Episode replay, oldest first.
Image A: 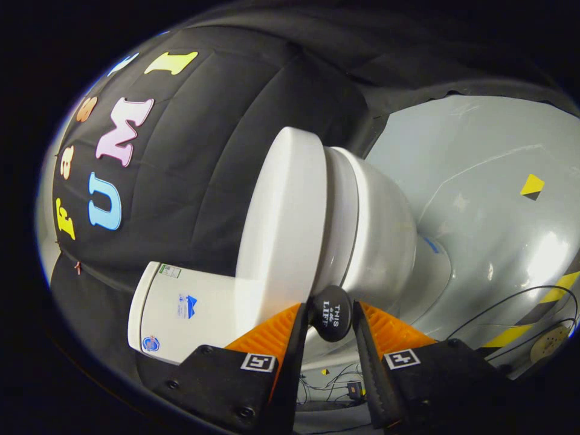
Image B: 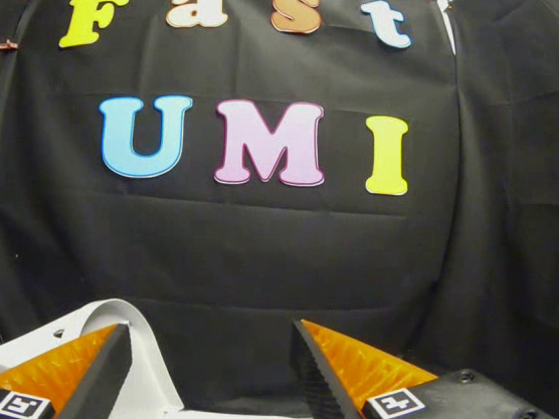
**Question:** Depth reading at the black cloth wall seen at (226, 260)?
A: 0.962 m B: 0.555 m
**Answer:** A

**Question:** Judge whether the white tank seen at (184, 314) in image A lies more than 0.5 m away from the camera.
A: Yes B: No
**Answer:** B

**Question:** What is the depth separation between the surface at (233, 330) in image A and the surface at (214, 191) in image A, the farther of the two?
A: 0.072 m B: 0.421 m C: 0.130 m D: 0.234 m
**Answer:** B

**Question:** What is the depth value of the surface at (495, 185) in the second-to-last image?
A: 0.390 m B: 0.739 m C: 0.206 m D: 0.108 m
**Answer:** C

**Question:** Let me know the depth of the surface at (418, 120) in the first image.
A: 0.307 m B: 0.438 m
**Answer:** B

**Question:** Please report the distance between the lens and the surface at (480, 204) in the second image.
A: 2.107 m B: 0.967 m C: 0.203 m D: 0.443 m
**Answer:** B

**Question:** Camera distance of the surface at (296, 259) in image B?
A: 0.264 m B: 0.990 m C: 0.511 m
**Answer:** B

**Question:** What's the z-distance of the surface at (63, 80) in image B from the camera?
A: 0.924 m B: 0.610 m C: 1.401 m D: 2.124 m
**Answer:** A

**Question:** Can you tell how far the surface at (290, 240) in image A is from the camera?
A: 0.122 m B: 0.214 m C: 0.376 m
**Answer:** A

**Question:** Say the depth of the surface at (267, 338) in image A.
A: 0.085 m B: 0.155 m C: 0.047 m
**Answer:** A

